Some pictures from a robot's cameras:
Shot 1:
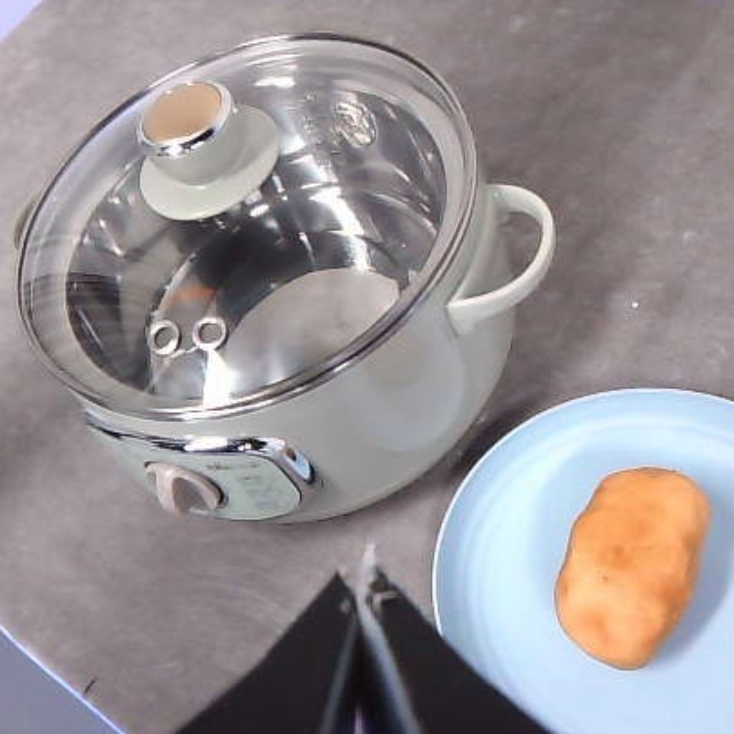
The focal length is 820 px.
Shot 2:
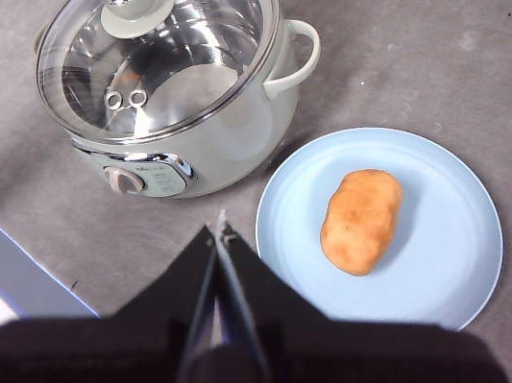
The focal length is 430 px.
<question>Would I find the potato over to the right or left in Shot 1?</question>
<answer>right</answer>
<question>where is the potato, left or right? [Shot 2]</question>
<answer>right</answer>
